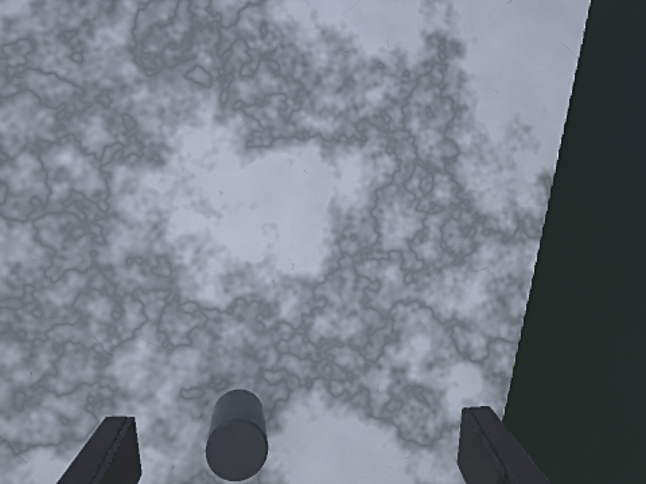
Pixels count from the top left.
Please tell me the depth of the cylinder near (237, 436) as seen from the camera. Don't use digits.
Twenty-three centimetres
Is distance camera to the surface at (260, 475) smaller than 20 centimetres? (yes/no)
No
Give the depth of the surface at (272, 239) relative to the camera. Don't use digits.
Twenty-nine centimetres
What's the distance to the surface at (486, 338) from the camera position? Don't use digits.
Thirty-one centimetres
Tell me which of the surface at (436, 22) and the surface at (23, 397) is more distant from the lens.
The surface at (436, 22)
If I'm looking through this camera, how far away is the surface at (386, 323)? Don't use digits.
Thirty centimetres
